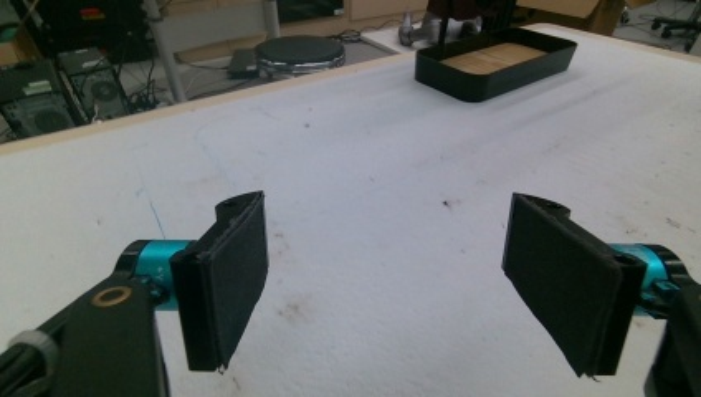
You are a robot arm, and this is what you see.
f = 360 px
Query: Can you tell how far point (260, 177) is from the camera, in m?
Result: 0.272 meters
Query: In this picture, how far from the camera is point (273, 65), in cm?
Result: 113.5 centimeters
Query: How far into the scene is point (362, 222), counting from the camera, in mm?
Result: 234 millimeters
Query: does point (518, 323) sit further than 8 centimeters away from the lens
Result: Yes
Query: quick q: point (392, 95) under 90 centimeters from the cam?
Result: Yes
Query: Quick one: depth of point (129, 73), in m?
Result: 2.051 meters
